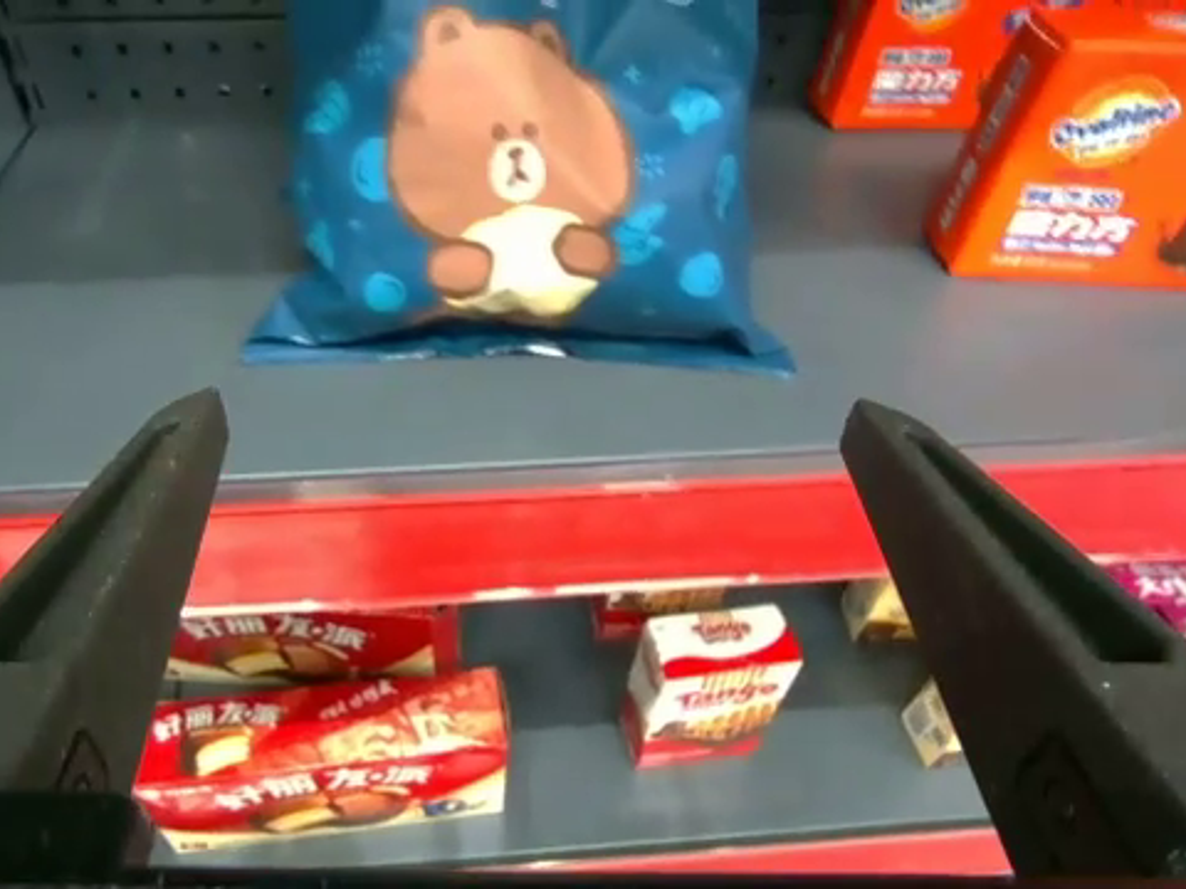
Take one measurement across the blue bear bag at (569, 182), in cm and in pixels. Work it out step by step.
Actual span ≈ 15.5 cm
Endpoints: (296, 177), (745, 186)
Span in pixels = sqrt((745 - 296)^2 + (186 - 177)^2) = 449 px
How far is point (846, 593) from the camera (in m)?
0.687
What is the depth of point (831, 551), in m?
0.280
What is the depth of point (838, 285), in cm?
34.4
